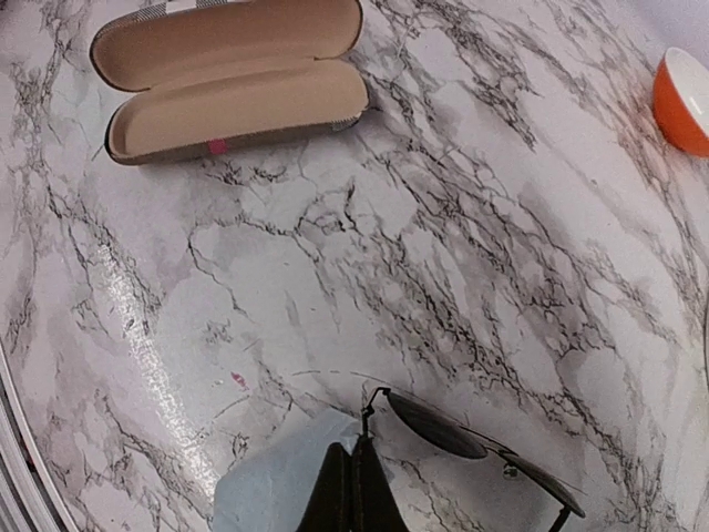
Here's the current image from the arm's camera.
How much is the distance from pixel <559, 200> to pixel <470, 169>, in inches? Format: JSON
Answer: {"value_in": 2.8}
Does pixel <596, 120> appear closer to the camera than pixel <278, 444> in this picture? Format: JSON
Answer: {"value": false}
Quick one: depth of pixel <559, 200>, in inches? Format: JSON
Answer: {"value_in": 9.2}
distance pixel <596, 120> and pixel <53, 498>
Measure in inches. Format: JSON
Answer: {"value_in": 19.0}
How far is pixel <109, 18> from where the picture was taken, in inches? Format: JSON
Answer: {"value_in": 9.5}
How far into the scene is pixel <470, 169>, counting from the camera, in inches? Format: JSON
Answer: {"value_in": 9.1}
From this vantage point, how far off is pixel <53, 498>, in inches? Format: JSON
Answer: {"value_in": 6.2}
